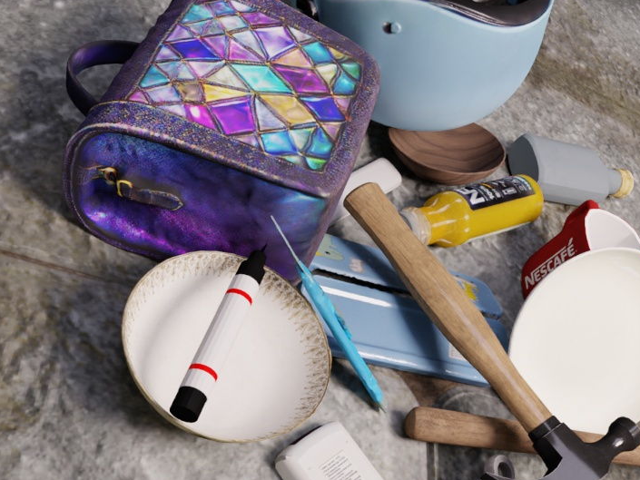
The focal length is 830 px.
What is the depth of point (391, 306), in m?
0.70
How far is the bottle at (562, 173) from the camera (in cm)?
95.0
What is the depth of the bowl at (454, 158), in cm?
83.1
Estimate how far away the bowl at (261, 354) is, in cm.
57.8
